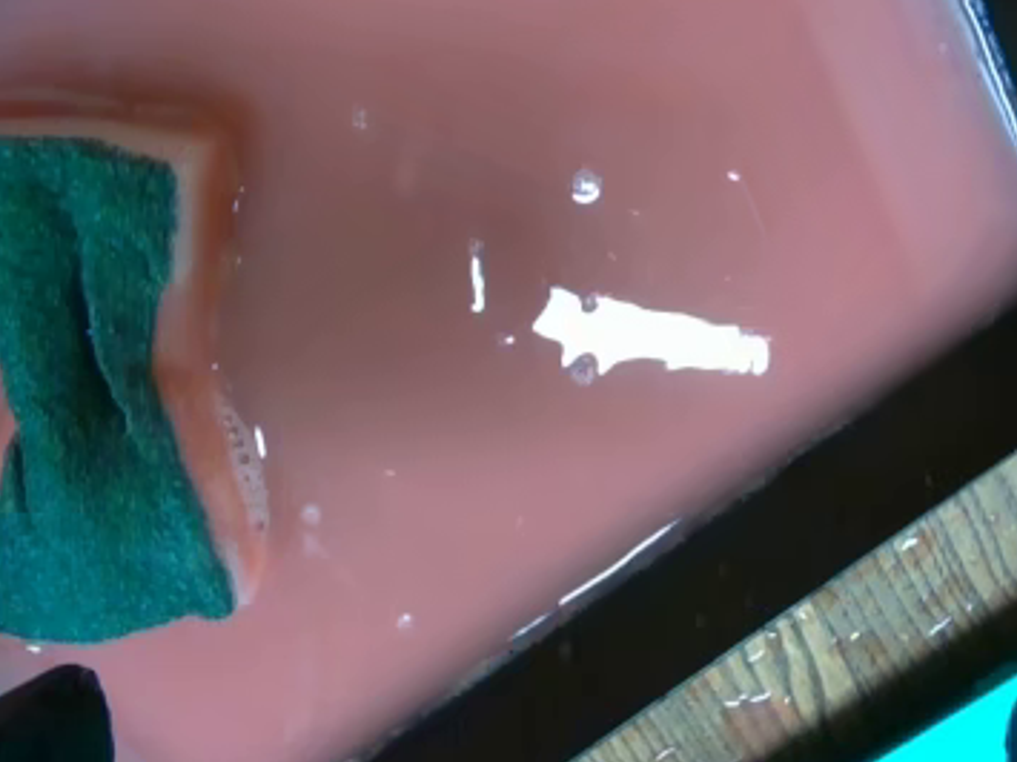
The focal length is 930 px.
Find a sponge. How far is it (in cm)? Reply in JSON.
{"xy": [32, 216], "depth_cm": 14.6}
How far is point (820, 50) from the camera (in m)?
0.19
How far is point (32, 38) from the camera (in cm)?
15.9
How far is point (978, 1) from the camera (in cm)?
19.3
